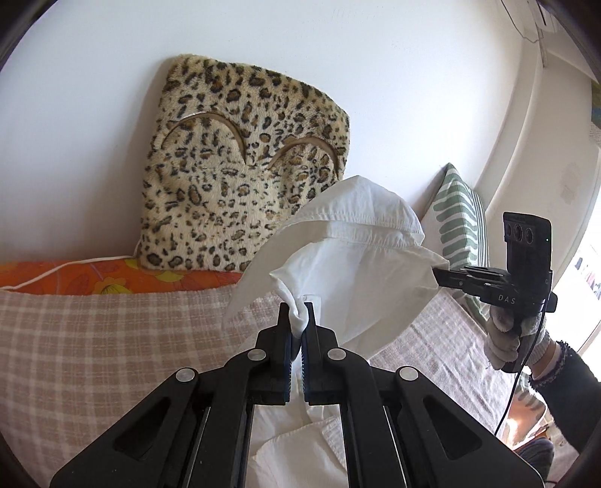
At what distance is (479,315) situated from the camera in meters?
0.547

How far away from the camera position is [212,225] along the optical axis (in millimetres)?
348

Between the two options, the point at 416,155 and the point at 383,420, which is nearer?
the point at 383,420

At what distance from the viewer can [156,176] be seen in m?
0.277

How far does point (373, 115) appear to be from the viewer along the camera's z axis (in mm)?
434

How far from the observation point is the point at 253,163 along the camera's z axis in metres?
0.345

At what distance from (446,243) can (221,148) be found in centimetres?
78.4

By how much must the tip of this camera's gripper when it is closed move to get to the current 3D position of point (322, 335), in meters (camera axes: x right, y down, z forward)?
(0.011, 0.001, -0.038)

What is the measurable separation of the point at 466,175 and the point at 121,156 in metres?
1.200

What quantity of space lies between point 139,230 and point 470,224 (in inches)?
41.31

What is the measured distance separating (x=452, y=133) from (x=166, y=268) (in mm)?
906

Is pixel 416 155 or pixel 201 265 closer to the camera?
pixel 201 265

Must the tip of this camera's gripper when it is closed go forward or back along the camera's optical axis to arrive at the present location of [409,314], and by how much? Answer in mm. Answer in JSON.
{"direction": "forward", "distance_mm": 40}

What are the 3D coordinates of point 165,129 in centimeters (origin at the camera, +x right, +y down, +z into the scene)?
(-18.2, -16.9, 25.5)

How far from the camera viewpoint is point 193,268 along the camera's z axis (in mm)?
347

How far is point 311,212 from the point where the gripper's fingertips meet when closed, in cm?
6.2

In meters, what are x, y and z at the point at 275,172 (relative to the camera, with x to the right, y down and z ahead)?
(-0.033, -0.130, 0.373)

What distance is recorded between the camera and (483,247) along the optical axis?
888 millimetres

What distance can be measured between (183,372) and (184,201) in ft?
0.990

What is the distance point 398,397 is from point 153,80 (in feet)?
1.401

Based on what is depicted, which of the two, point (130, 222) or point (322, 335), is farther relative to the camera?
point (130, 222)

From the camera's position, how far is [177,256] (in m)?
0.328

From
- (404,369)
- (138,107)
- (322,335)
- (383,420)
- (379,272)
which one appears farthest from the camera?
(138,107)

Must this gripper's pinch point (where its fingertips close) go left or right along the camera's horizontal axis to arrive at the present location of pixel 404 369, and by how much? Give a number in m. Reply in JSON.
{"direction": "right", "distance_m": 0.037}

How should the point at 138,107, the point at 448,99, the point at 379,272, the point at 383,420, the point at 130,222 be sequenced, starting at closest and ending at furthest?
the point at 383,420 < the point at 379,272 < the point at 138,107 < the point at 130,222 < the point at 448,99

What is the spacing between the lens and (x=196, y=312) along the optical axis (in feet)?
0.957

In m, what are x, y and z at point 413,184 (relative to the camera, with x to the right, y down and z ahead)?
(0.372, -0.209, 0.648)
